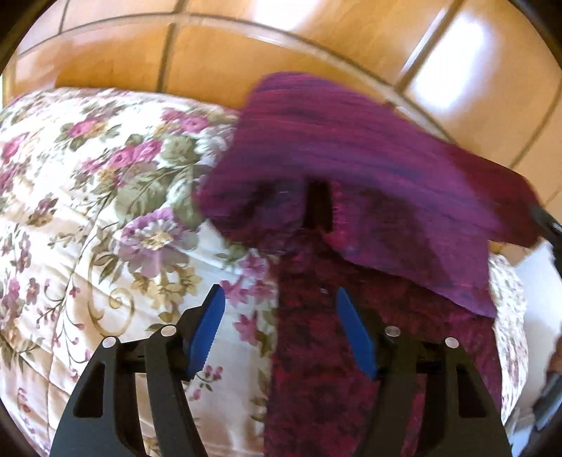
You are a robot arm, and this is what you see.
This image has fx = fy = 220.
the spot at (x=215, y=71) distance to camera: 27.0 cm.
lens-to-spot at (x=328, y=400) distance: 9.7 cm.
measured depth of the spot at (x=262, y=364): 11.9 cm.
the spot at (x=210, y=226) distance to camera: 15.9 cm.
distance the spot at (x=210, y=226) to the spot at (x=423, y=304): 20.6 cm.
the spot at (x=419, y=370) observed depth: 5.7 cm.
